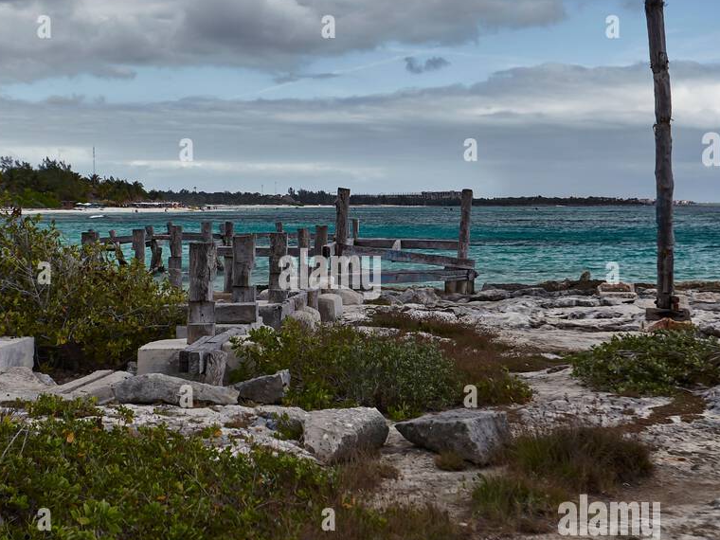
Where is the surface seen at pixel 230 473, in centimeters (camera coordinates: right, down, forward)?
(-107, 167, 674)

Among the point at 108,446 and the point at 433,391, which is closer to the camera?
the point at 108,446

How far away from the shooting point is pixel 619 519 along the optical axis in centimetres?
669

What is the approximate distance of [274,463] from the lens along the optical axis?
7013 mm

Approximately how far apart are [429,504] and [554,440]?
1.97 meters

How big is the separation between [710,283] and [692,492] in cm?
2275

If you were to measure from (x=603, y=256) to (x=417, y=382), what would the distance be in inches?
2017

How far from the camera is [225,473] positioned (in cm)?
673

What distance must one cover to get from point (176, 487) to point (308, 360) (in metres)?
5.05

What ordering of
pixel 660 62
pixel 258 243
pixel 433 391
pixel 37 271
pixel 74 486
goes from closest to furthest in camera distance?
pixel 74 486
pixel 433 391
pixel 37 271
pixel 660 62
pixel 258 243

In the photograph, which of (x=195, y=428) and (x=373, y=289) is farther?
(x=373, y=289)

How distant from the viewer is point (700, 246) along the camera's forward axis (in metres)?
67.3

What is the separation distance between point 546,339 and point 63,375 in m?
9.30

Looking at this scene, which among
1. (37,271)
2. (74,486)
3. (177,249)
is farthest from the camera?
(177,249)

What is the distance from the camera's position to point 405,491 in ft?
24.3

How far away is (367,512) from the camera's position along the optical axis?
20.6ft

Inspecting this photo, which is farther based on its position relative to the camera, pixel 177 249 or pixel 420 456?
pixel 177 249

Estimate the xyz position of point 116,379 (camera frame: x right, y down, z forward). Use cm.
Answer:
(-321, 144, 1080)

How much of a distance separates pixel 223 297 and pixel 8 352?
7181 millimetres

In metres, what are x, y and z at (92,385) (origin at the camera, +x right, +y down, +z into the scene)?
(-3.44, 1.48, 10.52)

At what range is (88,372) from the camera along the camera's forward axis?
1313 cm

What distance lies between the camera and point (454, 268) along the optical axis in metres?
29.3

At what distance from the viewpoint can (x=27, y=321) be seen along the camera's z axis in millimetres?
12639
